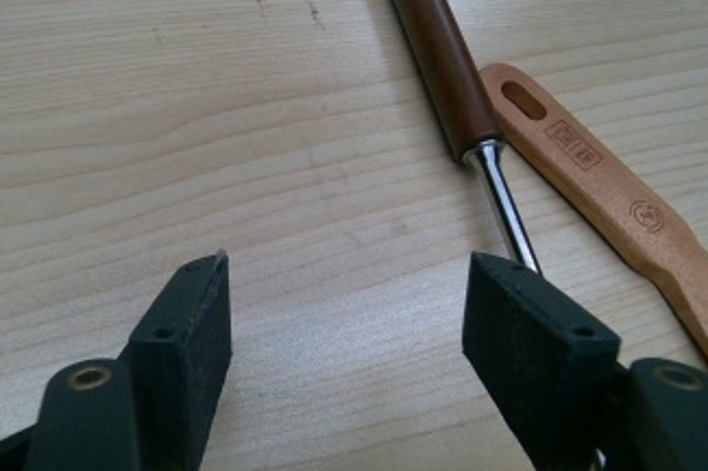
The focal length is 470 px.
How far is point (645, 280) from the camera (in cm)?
15.6
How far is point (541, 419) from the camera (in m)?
0.075
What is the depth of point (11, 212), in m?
0.145
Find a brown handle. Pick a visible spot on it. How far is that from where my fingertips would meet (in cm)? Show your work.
Where the fingertips would meet: at (339, 293), depth ~ 11.4 cm
Brown handle: at (462, 107), depth ~ 16.0 cm
Ahead = object depth - fingertip depth = 16.0 - 11.4 = 4.6 cm
Right of the fingertips ~ 4.6 cm
Down from the fingertips ~ -6.0 cm
Straight-line distance = sqrt(ahead**2 + right**2 + down**2) = sqrt(4.6**2 + 4.6**2 + (-6.0)**2) = 8.8 cm
